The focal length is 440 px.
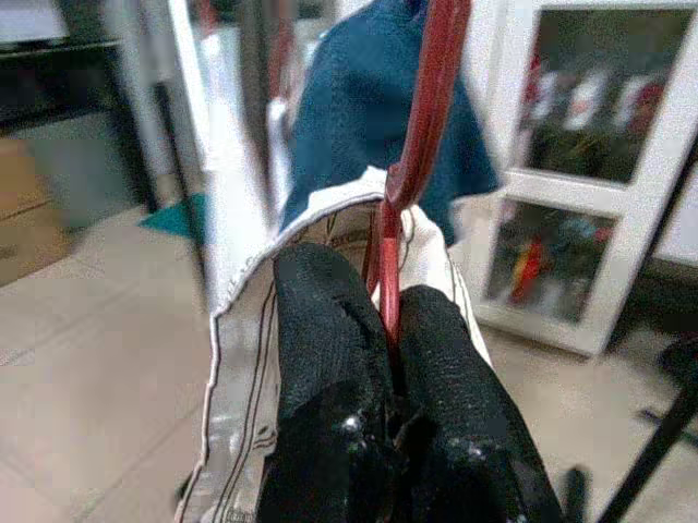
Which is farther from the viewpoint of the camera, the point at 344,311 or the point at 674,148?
the point at 674,148

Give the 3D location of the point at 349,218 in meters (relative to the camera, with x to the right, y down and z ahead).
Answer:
(0.001, -0.011, 0.116)

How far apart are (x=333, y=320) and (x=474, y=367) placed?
23 millimetres

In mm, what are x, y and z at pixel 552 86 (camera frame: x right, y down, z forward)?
(410, -347, 885)

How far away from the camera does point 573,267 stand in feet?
3.373

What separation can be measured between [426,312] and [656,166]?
3.184 feet

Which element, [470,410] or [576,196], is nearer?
[470,410]

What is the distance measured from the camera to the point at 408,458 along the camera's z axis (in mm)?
61

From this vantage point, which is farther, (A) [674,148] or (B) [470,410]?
(A) [674,148]

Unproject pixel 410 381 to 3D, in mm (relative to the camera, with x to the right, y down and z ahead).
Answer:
(10, 19, 68)

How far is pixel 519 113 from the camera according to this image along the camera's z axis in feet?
2.997

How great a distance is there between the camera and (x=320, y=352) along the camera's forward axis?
63mm

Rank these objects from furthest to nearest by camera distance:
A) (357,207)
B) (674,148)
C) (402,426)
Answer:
(674,148), (357,207), (402,426)

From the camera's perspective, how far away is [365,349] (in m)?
0.064

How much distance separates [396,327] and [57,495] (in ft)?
3.412

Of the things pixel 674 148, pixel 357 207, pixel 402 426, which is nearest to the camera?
pixel 402 426

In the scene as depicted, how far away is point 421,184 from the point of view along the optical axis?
0.078 metres

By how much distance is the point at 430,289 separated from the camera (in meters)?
0.089

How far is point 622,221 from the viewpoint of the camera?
0.908 metres

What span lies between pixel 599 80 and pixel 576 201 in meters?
0.238

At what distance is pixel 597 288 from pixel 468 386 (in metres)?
1.087

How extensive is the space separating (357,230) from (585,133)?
3.082 feet

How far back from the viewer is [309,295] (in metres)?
0.073
